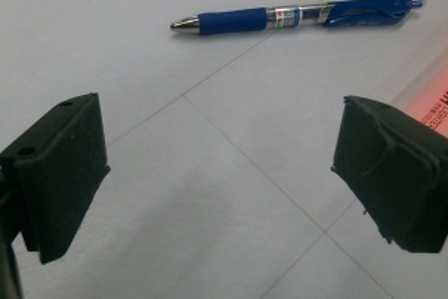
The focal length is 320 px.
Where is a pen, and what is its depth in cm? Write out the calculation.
Pixel: (383, 11)
Edges: (172, 29), (419, 8)
Size in the image = sqrt((419 - 172)^2 + (29 - 8)^2) = 248 px
Physical size: about 14.7 cm
Distance from the camera = focal length * physical size / size in the image = 320 * 14.7 / 248 = 19.0 cm
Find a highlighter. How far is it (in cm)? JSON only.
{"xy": [447, 104], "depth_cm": 14.3}
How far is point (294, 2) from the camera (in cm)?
19.8
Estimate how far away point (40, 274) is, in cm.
12.5
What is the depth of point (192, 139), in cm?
15.3
